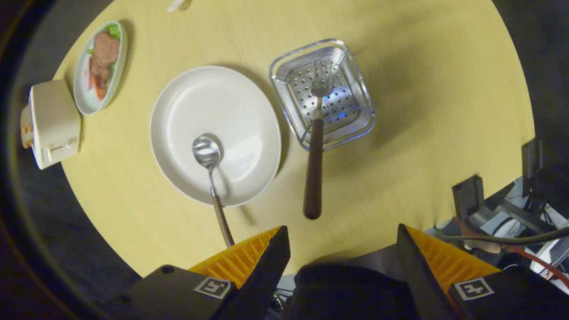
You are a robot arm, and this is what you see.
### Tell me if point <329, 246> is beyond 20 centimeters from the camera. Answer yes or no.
Yes.

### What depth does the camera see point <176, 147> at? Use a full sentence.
The estimated depth of point <176, 147> from the camera is 33.3 centimeters.

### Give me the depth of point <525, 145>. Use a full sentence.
The distance between the lens and point <525, 145> is 24.3 centimeters.

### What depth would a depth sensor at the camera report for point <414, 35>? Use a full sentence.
From the viewpoint of this photo, point <414, 35> is 24.0 centimeters away.

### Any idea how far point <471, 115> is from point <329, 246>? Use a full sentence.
In the real scene, point <471, 115> and point <329, 246> are separated by 33.6 centimeters, point to point.

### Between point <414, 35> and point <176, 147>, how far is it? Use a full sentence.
The distance from point <176, 147> to point <414, 35> is 40.4 centimeters.

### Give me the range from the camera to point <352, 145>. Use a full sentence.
From the lens, point <352, 145> is about 29.8 centimeters away.

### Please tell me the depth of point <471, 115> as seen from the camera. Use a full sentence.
The depth of point <471, 115> is 25.4 centimeters.

